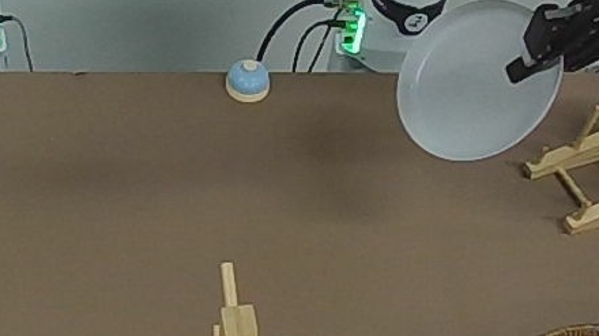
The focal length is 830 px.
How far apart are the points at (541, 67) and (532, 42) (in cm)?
4.5
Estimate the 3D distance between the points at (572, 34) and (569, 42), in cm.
0.8
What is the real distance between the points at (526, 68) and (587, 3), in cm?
9.9
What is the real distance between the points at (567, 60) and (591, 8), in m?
0.084
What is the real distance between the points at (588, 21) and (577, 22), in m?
0.011
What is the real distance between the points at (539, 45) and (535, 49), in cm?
0.7
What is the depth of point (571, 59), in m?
0.889
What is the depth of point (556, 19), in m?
0.818
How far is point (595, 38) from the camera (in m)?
0.847
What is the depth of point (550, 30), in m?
0.822
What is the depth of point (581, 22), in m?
0.822
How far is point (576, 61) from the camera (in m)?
0.891
